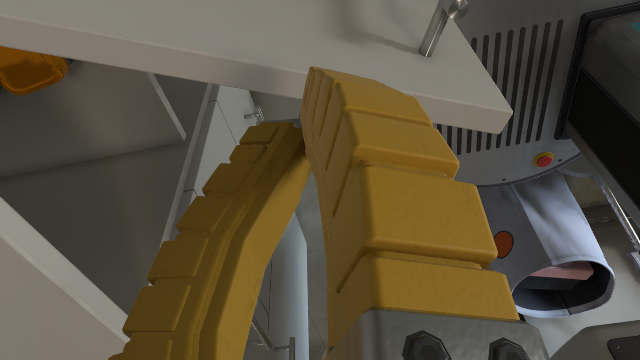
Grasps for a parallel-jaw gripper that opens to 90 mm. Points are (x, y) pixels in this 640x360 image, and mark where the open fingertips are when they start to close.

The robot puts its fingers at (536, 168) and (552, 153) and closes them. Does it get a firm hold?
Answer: Yes

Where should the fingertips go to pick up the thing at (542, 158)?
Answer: [[532, 166], [556, 154]]

